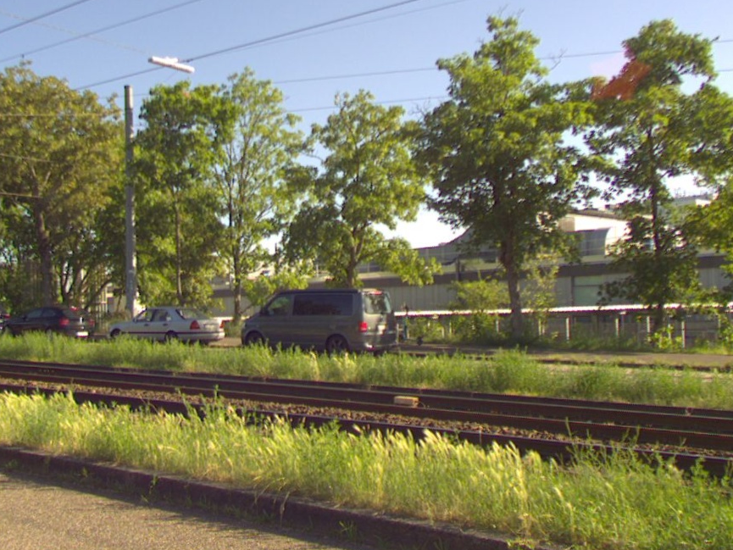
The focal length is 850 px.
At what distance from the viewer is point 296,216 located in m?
42.0

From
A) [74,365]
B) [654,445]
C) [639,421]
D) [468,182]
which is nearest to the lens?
[654,445]

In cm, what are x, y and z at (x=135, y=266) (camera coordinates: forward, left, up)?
(3735, 1051, 37)

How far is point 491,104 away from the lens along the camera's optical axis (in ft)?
87.9

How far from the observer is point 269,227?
1569 inches

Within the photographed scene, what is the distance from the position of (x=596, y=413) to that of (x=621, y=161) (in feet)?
60.6

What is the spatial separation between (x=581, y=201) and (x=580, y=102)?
9.89 feet

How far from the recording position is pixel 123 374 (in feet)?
56.2

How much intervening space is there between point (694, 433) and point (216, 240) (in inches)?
1116

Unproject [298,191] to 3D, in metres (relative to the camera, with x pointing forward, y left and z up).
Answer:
(37.21, 3.02, 3.54)

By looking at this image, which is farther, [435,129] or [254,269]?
[254,269]

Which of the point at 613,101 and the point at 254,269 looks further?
the point at 254,269

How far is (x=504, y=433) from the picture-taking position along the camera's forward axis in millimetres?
9528

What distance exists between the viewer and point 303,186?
3606cm

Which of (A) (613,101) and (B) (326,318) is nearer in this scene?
(B) (326,318)

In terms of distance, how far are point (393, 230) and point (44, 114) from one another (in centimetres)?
1718

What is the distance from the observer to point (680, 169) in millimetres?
28002

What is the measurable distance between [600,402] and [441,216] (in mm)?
16333

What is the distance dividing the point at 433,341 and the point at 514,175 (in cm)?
613

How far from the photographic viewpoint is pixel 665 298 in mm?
26622

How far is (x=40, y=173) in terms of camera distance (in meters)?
38.4

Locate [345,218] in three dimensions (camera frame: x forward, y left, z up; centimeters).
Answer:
(3527, 93, 229)

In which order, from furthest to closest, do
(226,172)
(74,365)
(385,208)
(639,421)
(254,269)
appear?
(254,269) > (226,172) > (385,208) > (74,365) > (639,421)
